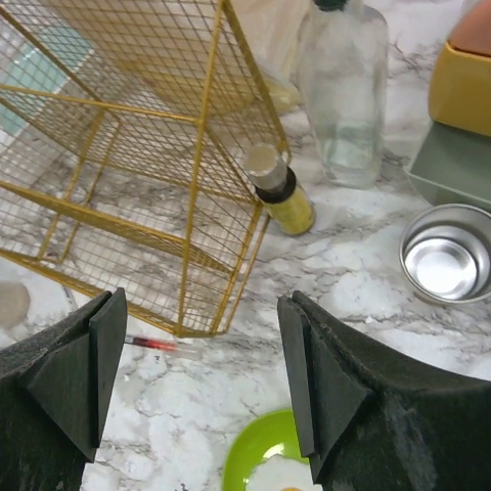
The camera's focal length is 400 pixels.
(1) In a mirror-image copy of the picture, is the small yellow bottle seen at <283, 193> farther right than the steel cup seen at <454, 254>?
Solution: yes
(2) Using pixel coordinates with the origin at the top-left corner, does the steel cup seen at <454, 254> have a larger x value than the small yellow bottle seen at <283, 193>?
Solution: yes
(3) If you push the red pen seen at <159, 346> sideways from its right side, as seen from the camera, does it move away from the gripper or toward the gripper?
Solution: away from the gripper
